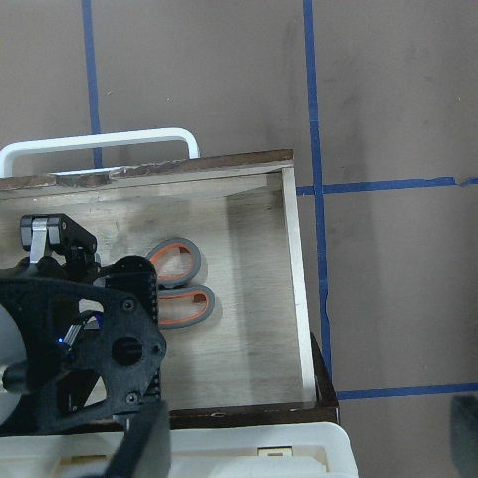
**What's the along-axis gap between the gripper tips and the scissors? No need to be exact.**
Roughly 259 mm.

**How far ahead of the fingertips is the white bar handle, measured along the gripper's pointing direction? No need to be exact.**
Roughly 238 mm.

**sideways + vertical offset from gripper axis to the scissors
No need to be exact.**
100 mm left / 16 mm up.

